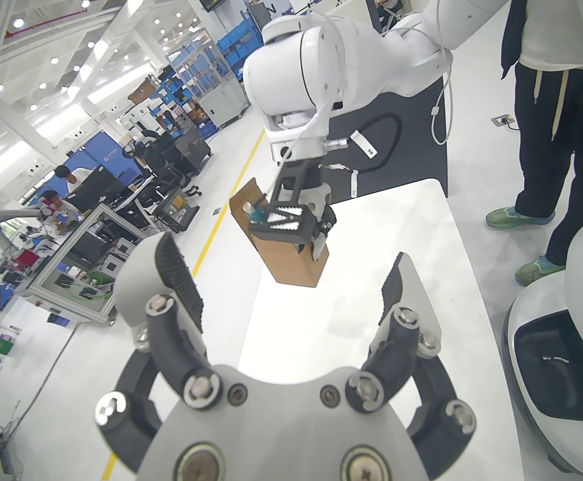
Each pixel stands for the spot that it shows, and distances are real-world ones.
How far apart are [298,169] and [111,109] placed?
9219 mm

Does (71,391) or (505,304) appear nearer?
(505,304)

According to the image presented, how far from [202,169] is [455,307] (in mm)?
4817

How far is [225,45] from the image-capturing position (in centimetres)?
591.0

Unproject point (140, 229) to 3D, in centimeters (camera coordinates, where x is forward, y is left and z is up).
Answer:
(308.4, 207.6, 20.0)

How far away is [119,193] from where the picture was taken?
2.691 m

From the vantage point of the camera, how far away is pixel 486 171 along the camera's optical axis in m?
1.317

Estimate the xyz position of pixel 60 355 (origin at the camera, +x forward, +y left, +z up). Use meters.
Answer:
(2.723, 3.069, -1.533)

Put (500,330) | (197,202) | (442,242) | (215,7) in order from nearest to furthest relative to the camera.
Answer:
(442,242) < (500,330) < (197,202) < (215,7)

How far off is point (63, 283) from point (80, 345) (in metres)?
0.943

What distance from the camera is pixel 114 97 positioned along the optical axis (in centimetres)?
657.1

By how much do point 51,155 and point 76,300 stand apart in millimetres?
6415

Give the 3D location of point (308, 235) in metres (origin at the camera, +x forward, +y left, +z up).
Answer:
(0.232, -0.026, 0.008)

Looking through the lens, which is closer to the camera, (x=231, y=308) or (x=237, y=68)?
(x=231, y=308)

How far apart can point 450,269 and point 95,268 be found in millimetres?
3471

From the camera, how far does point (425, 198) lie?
0.626m

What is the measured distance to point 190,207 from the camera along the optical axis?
3.234 metres

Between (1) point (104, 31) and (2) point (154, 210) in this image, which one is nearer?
(2) point (154, 210)

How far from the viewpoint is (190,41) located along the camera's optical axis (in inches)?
197.83

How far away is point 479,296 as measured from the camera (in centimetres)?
42.5

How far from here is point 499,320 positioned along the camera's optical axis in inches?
34.73

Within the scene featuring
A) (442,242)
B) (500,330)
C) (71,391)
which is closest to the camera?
(442,242)

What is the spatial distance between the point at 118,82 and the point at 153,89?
1.237 meters
